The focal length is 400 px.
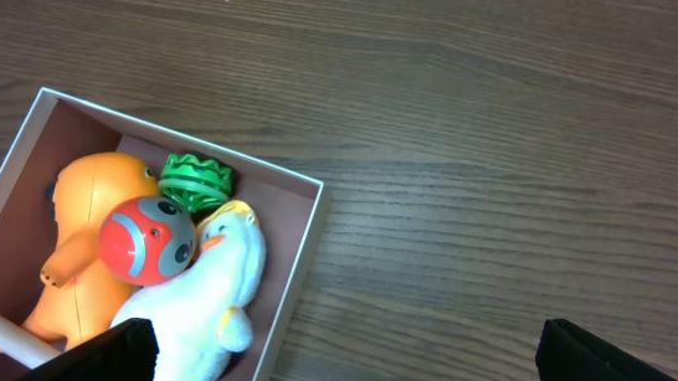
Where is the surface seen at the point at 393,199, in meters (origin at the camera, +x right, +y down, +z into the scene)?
(0.044, 0.007, 0.325)

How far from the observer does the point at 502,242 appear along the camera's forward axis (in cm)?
31.6

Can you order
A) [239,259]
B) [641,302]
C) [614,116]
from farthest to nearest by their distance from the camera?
1. [614,116]
2. [641,302]
3. [239,259]

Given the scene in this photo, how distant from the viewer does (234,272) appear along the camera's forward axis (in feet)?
0.847

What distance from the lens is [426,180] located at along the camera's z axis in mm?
327

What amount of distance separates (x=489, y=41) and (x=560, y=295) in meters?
0.218

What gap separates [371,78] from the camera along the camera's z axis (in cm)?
34.4

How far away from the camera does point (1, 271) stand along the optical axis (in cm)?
25.5

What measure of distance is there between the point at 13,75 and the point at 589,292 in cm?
51.6

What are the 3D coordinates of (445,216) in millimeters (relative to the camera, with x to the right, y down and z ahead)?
(85, 21, 321)

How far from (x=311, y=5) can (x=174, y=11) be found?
123 millimetres

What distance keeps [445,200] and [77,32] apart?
356mm

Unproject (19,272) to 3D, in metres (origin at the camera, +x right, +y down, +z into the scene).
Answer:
(-0.214, 0.055, 0.267)

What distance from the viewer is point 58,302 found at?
0.830 feet

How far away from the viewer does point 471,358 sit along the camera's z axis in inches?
11.83

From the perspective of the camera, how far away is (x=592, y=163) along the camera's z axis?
0.325 meters

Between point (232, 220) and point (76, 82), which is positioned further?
point (76, 82)

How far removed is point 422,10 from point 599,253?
24.9 cm

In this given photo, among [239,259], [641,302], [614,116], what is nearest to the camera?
[239,259]

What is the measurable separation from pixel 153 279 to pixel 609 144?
1.172 feet

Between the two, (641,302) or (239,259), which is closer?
(239,259)

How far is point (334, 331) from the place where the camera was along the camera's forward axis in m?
0.307
